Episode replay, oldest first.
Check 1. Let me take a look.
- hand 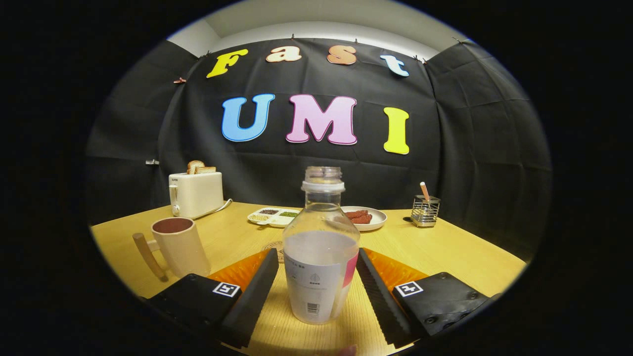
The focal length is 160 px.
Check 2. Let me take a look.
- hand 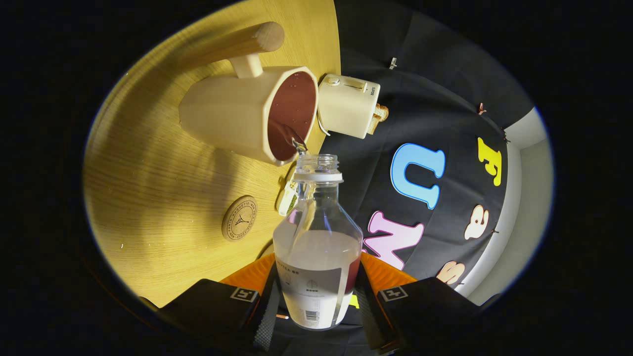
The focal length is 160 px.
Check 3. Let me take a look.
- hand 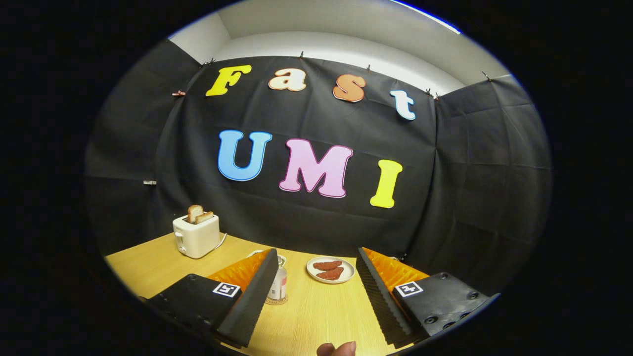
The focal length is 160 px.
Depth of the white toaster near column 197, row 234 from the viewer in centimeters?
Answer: 42.8 cm
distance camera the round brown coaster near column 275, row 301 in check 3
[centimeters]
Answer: 31.1 cm
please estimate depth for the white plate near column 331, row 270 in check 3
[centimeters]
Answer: 54.0 cm
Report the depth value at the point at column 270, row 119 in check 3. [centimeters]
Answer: 76.6 cm
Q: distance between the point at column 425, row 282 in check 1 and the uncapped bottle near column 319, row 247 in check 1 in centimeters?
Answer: 7.7 cm
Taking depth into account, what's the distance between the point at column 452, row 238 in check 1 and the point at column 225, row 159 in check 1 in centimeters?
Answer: 98.5 cm
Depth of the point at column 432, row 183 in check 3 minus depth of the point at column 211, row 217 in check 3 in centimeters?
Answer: 28.4 cm
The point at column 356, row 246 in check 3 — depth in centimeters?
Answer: 81.9 cm
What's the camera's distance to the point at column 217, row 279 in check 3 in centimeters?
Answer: 7.4 cm
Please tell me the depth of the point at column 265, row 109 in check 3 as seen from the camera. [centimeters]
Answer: 76.1 cm
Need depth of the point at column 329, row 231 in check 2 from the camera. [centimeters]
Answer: 9.3 cm
